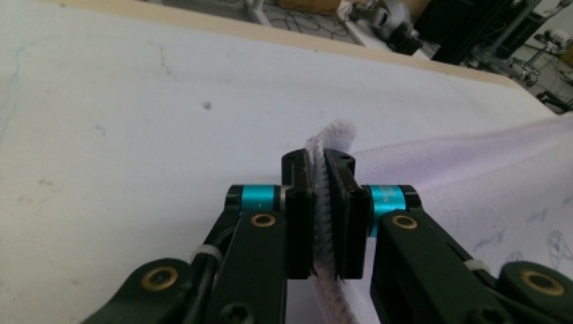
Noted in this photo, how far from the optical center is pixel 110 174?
0.127 metres

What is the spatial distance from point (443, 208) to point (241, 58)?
0.174m

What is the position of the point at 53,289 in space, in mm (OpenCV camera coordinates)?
(-75, 42, 94)

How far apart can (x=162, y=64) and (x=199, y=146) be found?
0.074 m

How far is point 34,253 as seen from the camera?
9.8 centimetres

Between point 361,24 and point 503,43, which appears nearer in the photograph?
point 361,24

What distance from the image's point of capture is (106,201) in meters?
0.118

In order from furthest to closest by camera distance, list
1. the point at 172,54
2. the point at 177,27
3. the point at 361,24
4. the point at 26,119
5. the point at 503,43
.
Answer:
the point at 503,43 > the point at 361,24 > the point at 177,27 > the point at 172,54 > the point at 26,119

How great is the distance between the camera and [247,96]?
0.198 m

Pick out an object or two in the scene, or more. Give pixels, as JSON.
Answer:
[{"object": "cloth", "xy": [331, 145]}]

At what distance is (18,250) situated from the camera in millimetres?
98

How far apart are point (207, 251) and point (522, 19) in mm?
3934

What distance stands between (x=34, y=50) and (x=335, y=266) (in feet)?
0.630

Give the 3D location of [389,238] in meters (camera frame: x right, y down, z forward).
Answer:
(0.023, 0.017, 0.066)

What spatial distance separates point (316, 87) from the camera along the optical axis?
0.238 m

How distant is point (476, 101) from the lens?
34.7cm

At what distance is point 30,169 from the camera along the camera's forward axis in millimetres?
116

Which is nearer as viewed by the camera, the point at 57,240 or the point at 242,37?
the point at 57,240
